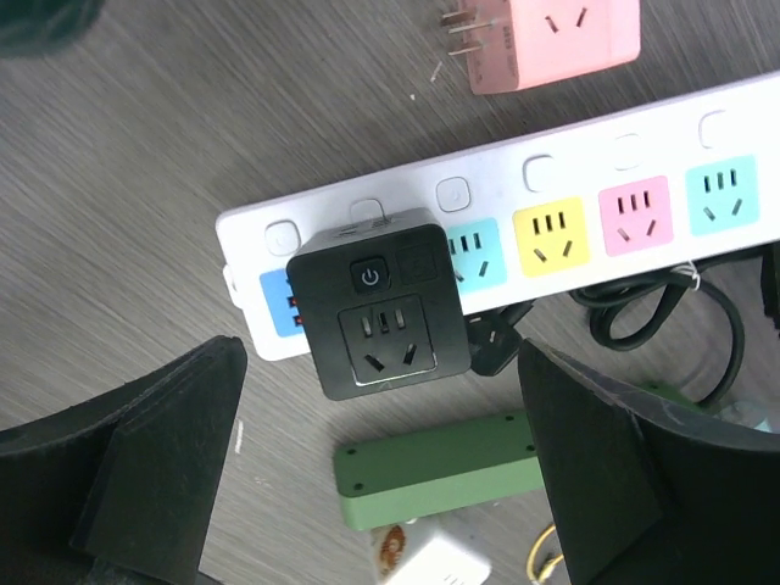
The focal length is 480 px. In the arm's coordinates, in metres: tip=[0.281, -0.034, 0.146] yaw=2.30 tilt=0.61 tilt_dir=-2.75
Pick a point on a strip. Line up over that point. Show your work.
Strip: at (609, 159)
Going straight down, the gripper lands at: (367, 328)
Gap right in the image ≈ 0.122 m
Gap up in the image ≈ 0.056 m
Image right, in the arm's axes = (cos(yaw), sin(yaw)) = (cos(2.30), sin(2.30)) = (-0.666, 0.746)
Image up, in the arm's axes = (-sin(yaw), cos(yaw)) = (-0.746, -0.666)
Move = gap right * image right + gap up * image up = 0.122 * (-0.666, 0.746) + 0.056 * (-0.746, -0.666) = (-0.123, 0.054) m
Goal = tip + move = (0.281, -0.034) + (-0.123, 0.054) = (0.158, 0.020) m
Length of the move = sqrt((-0.123)^2 + 0.054^2) = 0.134 m
Lined up already (within 0.02 m)? 0.134 >= 0.02, so no
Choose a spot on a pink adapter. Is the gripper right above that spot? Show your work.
Pink adapter: at (555, 43)
Going straight down, the gripper lands at: (367, 328)
Gap right in the image ≈ 0.091 m
Gap up in the image ≈ 0.103 m
Image right, in the arm's axes = (cos(yaw), sin(yaw)) = (cos(2.30), sin(2.30)) = (-0.666, 0.746)
Image up, in the arm's axes = (-sin(yaw), cos(yaw)) = (-0.746, -0.666)
Move = gap right * image right + gap up * image up = 0.091 * (-0.666, 0.746) + 0.103 * (-0.746, -0.666) = (-0.137, -0.001) m
Goal = tip + move = (0.281, -0.034) + (-0.137, -0.001) = (0.144, -0.035) m
Length of the move = sqrt((-0.137)^2 + (-0.001)^2) = 0.137 m
Lined up (within 0.02 m)? 0.137 >= 0.02, so no
